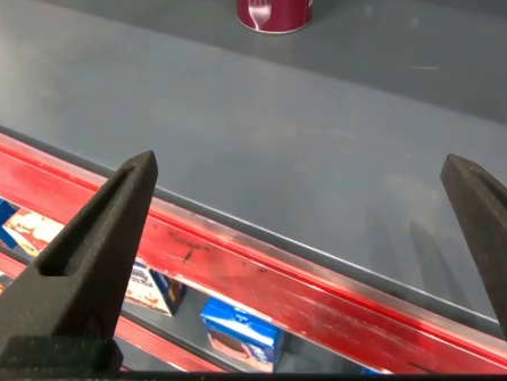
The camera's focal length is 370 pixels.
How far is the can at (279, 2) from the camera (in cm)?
27.6
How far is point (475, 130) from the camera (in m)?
0.202
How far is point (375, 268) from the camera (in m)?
0.154
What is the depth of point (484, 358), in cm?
13.7
